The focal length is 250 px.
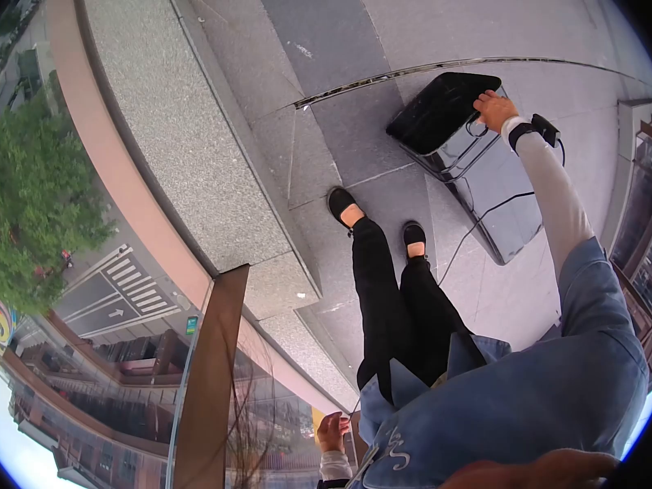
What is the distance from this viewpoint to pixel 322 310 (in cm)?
110.8

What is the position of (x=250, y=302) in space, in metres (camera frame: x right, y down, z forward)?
(-0.252, 0.195, 0.796)

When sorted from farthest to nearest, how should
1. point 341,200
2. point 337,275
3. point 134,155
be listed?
point 337,275
point 341,200
point 134,155

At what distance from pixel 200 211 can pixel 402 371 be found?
0.607 meters

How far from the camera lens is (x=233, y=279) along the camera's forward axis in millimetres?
674

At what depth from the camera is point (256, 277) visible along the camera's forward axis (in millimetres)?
742

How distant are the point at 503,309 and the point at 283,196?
5.696ft

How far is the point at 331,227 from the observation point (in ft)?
2.898

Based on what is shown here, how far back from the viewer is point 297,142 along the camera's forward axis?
28.75 inches

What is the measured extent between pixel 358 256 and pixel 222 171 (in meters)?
0.443

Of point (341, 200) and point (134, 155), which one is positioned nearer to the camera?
point (134, 155)

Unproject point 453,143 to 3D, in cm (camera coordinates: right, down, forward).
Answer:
(28.3, -21.7, 46.5)

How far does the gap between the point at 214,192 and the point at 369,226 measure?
48.0cm

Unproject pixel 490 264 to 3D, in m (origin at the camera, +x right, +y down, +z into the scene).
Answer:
(0.870, 0.114, 1.115)

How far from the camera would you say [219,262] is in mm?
692

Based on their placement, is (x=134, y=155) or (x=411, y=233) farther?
(x=411, y=233)

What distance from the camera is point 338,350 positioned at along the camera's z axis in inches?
50.31

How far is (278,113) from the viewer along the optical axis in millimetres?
680

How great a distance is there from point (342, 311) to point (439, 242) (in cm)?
53.2

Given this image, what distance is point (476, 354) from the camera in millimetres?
395

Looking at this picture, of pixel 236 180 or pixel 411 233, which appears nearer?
pixel 236 180

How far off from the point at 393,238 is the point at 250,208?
1.795 feet

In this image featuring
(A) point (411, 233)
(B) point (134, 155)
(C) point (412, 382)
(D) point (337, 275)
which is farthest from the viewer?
(D) point (337, 275)
